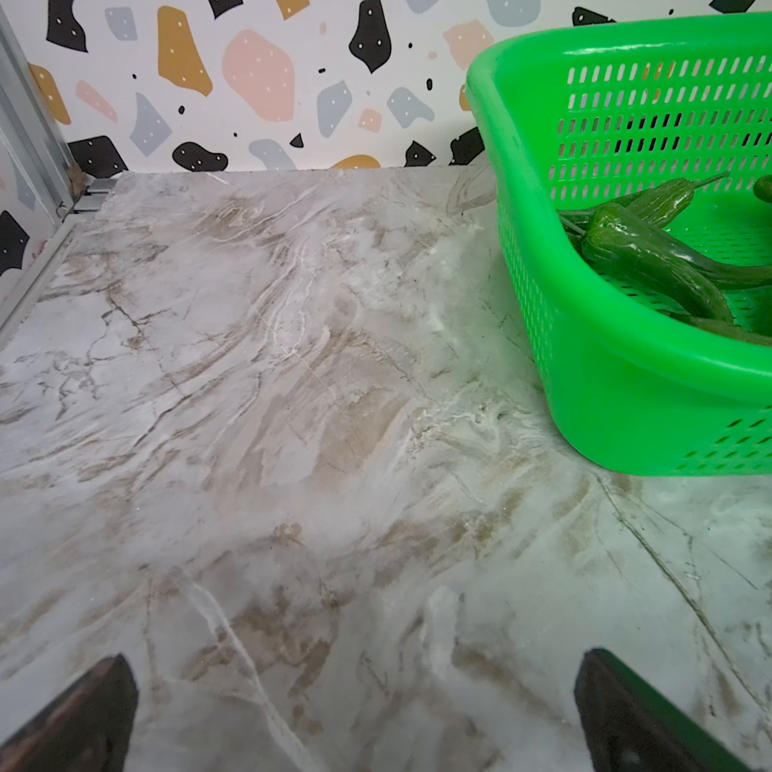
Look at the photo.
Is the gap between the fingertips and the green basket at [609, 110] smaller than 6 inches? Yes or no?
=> no
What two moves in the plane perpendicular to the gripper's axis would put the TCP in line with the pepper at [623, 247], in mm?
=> Aligning the claw with the pepper at [623, 247] in the gripper frame takes 144 millimetres to the right and 54 millimetres up.
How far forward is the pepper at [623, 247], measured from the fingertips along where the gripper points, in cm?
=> 19.6 centimetres.
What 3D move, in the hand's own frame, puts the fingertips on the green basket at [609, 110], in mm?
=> The gripper should go 151 millimetres to the right, 119 millimetres up and 258 millimetres forward.
